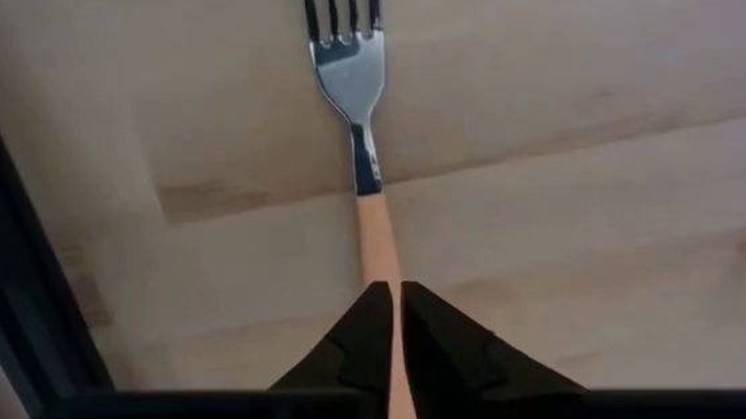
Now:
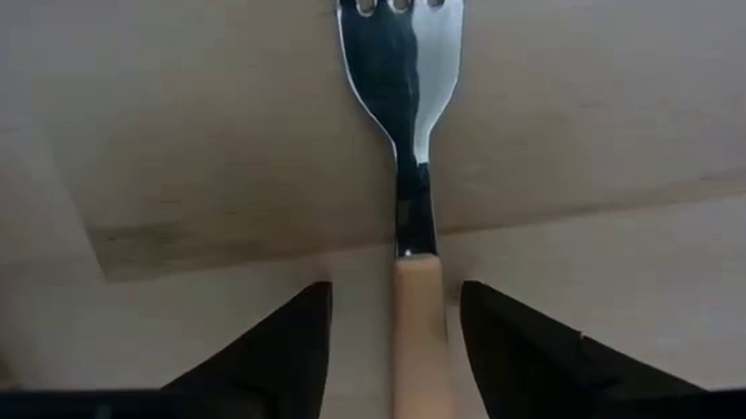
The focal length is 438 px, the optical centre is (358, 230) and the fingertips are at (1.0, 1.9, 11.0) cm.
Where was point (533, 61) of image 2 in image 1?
[431, 68]
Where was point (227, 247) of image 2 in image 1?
[247, 196]
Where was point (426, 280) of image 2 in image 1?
[377, 208]
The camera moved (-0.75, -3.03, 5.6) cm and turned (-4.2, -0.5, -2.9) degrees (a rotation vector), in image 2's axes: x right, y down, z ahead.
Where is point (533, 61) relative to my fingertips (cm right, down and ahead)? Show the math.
Same point in image 1: (431, 68)
Lens distortion: small
With the camera's turn undone = (431, 68) rotated by (4.2, 0.5, 2.9) degrees = (446, 34)
Parallax in x = 446 − 533 = -87 px
Pixels from centre = 446 − 358 = 88 px
Depth = (focal length × move right − pixels from centre × move ahead) / parallax = (438 × (-0.75) − 88 × 5.6) / (-87) = (-328.5 − 492.8) / (-87) = -821.3 / (-87) = 9.4 cm
Right of the camera = (x − centre x) × depth / focal length = (533 − 358) × 9.4 / 438 = 3.8 cm
Down from the camera = (y − centre y) × depth / focal length = (61 − 230) × 9.4 / 438 = -3.6 cm
Offset = (right, down, depth) − fingertips = (3.8, -3.6, 9.4) − (1.0, 1.9, 11.0) = (2.8, -5.5, -1.6) cm
Between the fingers? no
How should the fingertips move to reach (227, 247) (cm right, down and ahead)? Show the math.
Same point in image 1: (247, 196)
Lens distortion: small
With the camera's turn undone = (247, 196) rotated by (4.2, 0.5, 2.9) degrees = (253, 158)
Parallax in y = 158 − 247 = -89 px
Pixels from centre = 158 − 230 = -72 px
Depth = (focal length × move down − pixels from centre × move ahead) / parallax = (438 × (-3.03) − (-72) × 5.6) / (-89) = (-1327.14 − (-403.2)) / (-89) = -923.94 / (-89) = 10.4 cm
Right of the camera = (x − centre x) × depth / focal length = (227 − 358) × 10.4 / 438 = -3.1 cm
Down from the camera = (y − centre y) × depth / focal length = (247 − 230) × 10.4 / 438 = 0.4 cm
Offset = (right, down, depth) − fingertips = (-3.1, 0.4, 10.4) − (1.0, 1.9, 11.0) = (-4.1, -1.5, -0.6) cm
Between the fingers? maybe
